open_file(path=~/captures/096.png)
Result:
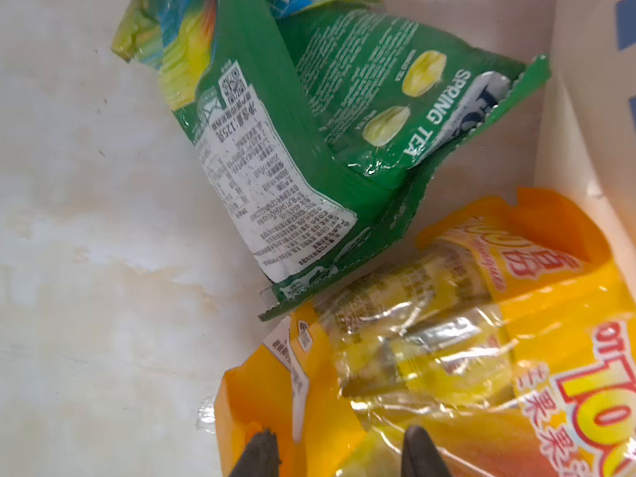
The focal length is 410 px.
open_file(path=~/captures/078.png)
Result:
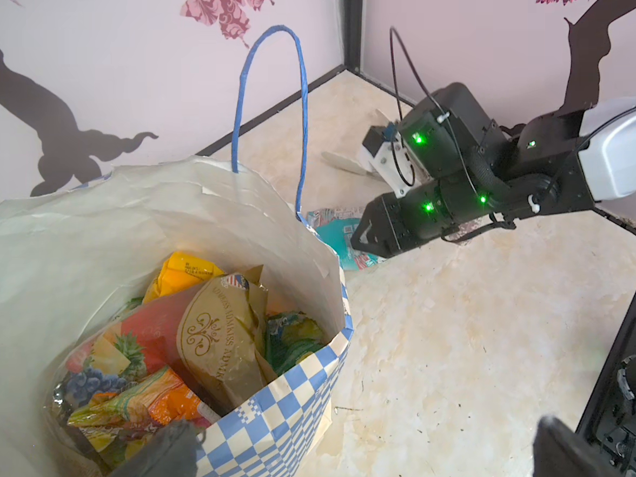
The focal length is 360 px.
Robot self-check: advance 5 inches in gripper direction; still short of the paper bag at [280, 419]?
No
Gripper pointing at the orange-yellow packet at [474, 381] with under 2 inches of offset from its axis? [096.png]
Yes
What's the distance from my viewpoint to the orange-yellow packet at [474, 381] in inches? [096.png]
5
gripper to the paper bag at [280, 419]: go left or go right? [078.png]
left
